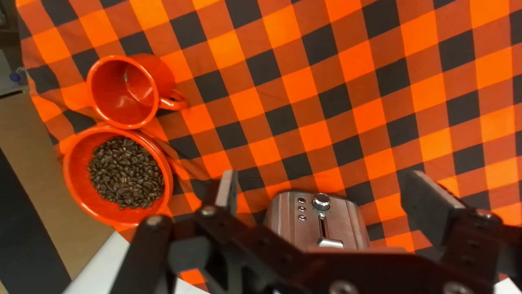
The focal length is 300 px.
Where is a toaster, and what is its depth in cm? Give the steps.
Position in the image: (314, 219)
Edges: (265, 218), (365, 226)
Span in pixels = sqrt((365 - 265)^2 + (226 - 218)^2) = 100 px
True span ≈ 14.5 cm
Depth = focal length * true span / span in pixels = 300 * 14.5 / 100 = 43.5 cm
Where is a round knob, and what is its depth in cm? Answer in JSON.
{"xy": [321, 199], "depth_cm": 43.8}
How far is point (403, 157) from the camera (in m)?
0.45
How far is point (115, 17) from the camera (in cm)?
40.9
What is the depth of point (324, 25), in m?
0.39
